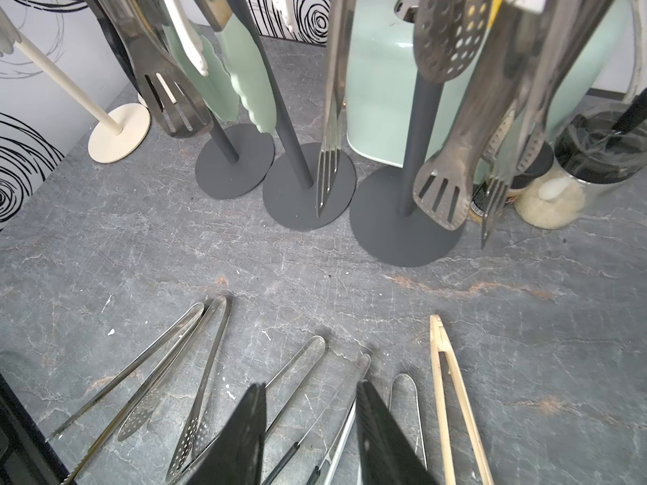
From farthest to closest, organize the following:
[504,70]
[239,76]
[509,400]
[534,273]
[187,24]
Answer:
[534,273], [509,400], [239,76], [187,24], [504,70]

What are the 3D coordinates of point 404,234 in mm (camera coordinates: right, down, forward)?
(101, -10, 346)

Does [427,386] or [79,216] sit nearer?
[427,386]

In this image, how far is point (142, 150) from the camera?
495 millimetres

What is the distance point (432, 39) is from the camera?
0.378 ft

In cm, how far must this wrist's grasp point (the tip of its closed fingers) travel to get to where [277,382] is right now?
24.2

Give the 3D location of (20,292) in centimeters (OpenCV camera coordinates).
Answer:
(-50.5, 7.8, 42.5)

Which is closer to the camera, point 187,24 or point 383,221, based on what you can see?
point 187,24

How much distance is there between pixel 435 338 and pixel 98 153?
650 millimetres

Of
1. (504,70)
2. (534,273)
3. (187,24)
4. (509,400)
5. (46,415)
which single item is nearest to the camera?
(504,70)

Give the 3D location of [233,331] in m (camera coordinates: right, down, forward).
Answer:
(-0.115, 0.106, 0.341)

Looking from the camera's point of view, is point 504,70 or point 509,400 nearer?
point 504,70

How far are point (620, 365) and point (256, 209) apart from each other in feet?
1.408

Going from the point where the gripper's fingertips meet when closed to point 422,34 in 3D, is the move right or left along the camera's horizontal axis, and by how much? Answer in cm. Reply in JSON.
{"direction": "right", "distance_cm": 4.5}

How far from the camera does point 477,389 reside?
27.9 cm

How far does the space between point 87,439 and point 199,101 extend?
40.2cm

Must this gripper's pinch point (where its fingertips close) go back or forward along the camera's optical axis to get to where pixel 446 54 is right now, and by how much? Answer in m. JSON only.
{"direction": "forward", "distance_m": 0.027}

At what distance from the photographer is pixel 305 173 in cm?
36.8

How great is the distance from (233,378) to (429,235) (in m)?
0.286

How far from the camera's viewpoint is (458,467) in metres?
0.259

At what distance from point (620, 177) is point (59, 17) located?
2.921 ft

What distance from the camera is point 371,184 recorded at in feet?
1.242

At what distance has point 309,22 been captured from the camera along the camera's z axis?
0.520 metres

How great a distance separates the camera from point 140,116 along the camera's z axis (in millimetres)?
524

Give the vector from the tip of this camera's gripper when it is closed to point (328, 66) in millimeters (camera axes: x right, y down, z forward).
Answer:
(6, -119, 17)

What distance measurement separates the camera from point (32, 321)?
400 millimetres

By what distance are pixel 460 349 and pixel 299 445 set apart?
190 mm
